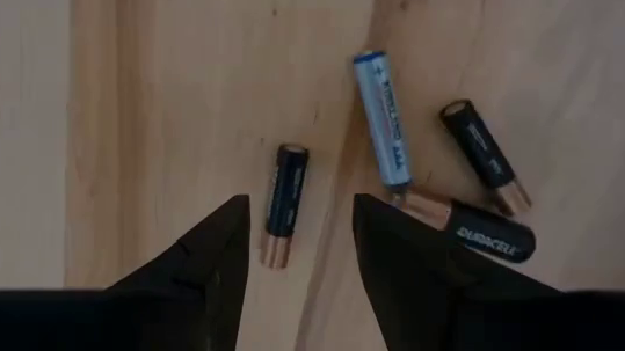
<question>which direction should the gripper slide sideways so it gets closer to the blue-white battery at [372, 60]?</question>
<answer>right</answer>
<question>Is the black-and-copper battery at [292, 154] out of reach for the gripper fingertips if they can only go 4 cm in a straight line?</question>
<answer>No.</answer>
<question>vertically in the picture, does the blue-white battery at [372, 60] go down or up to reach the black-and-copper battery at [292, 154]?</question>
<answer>down</answer>
